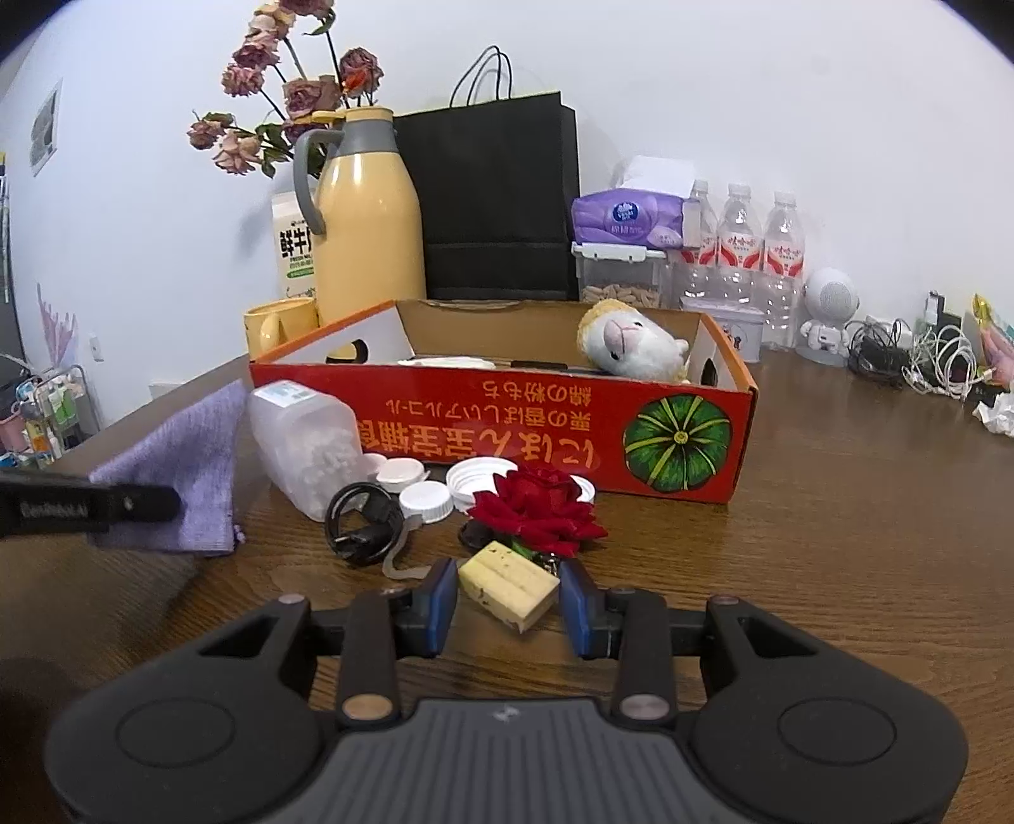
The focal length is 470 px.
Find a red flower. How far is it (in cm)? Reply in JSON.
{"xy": [539, 508], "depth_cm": 20.3}
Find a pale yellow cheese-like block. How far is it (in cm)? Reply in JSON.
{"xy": [507, 587], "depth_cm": 14.5}
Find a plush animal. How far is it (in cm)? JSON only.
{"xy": [634, 346], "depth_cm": 30.0}
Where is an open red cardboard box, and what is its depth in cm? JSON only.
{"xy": [507, 412], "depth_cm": 26.0}
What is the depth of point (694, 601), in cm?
19.1
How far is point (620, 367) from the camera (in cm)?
31.5
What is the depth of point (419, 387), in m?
0.27
